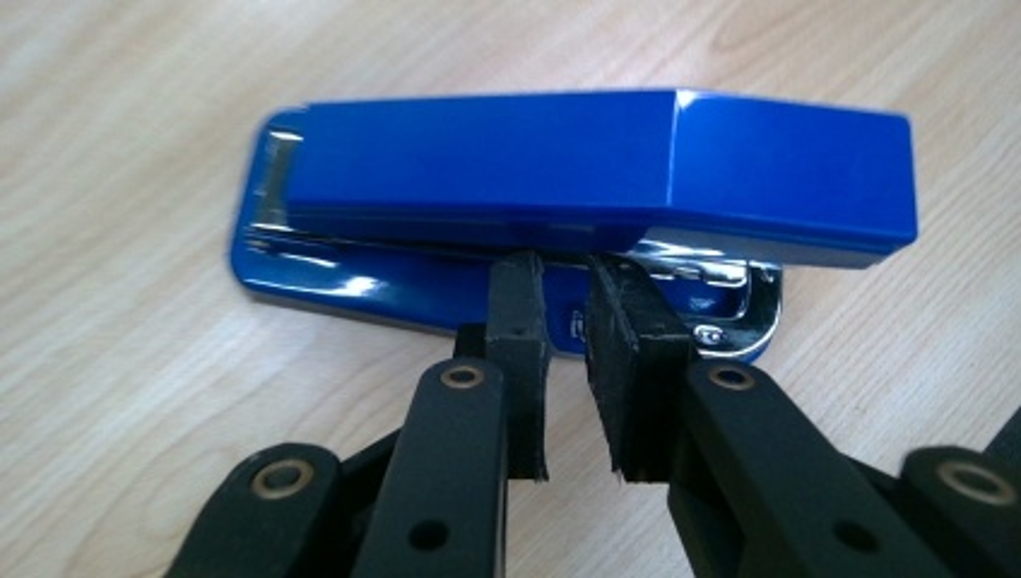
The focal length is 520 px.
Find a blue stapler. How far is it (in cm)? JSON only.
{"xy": [726, 186], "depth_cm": 9.3}
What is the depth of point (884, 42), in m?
0.160
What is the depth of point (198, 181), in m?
0.135
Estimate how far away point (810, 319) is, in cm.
13.9
